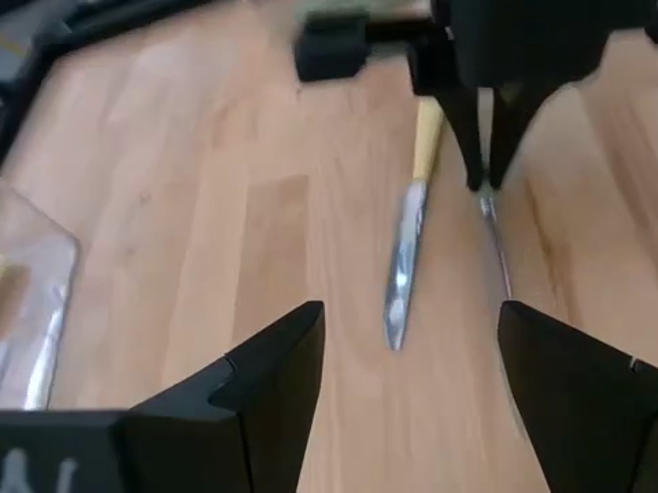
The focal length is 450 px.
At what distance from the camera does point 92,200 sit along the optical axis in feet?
1.354

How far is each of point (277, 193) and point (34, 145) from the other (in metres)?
0.331

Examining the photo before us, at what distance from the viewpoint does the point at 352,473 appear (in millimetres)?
212

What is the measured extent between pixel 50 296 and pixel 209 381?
1.172ft

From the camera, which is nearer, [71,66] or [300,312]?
[300,312]

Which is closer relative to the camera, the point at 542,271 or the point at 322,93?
the point at 542,271

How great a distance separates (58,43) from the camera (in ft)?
1.891

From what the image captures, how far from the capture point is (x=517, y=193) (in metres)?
0.252

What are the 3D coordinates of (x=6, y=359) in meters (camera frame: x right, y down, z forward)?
(-0.235, 0.083, 0.347)

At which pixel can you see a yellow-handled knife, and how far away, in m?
(405, 260), 0.258 m

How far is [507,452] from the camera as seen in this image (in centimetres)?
18.9

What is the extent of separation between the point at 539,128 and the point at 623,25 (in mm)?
148

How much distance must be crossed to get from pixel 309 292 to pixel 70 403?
0.176 metres

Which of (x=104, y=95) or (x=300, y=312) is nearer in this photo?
(x=300, y=312)

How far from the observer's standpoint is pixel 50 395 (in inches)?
12.43

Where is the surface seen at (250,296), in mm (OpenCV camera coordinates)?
(-50, 32, 291)

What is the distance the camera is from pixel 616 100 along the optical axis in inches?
10.13

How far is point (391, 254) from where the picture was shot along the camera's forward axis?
26.5cm
